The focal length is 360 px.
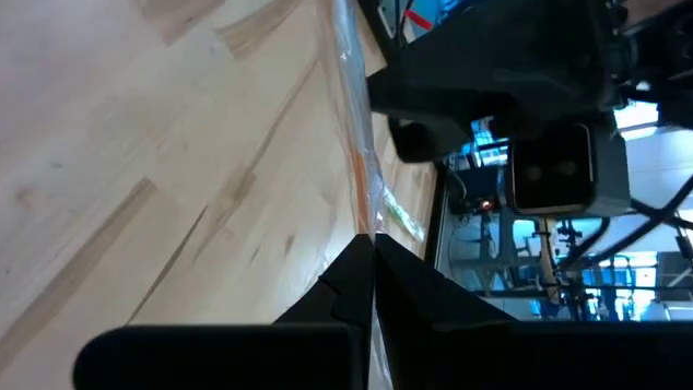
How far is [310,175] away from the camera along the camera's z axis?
0.351 metres

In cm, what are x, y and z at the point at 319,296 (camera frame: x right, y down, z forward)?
(-0.5, 1.9, 6.7)

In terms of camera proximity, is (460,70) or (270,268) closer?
(460,70)

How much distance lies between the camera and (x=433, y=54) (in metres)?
0.131

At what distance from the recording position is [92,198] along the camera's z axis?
0.611 feet

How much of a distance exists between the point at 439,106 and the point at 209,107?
0.558ft

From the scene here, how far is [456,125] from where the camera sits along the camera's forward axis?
0.599 feet

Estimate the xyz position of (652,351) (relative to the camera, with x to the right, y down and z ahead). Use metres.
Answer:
(0.031, 0.016, 0.036)

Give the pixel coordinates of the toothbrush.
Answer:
[364, 178]

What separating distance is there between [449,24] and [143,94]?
18.6 cm

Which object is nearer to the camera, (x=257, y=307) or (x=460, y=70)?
(x=460, y=70)

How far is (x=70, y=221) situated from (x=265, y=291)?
14.2 cm

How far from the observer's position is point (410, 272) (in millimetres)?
78

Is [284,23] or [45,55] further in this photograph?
[284,23]

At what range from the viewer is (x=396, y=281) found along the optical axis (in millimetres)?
77

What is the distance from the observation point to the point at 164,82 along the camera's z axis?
23.0 centimetres

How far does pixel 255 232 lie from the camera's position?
0.280 meters

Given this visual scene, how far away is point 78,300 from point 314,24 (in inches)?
13.51
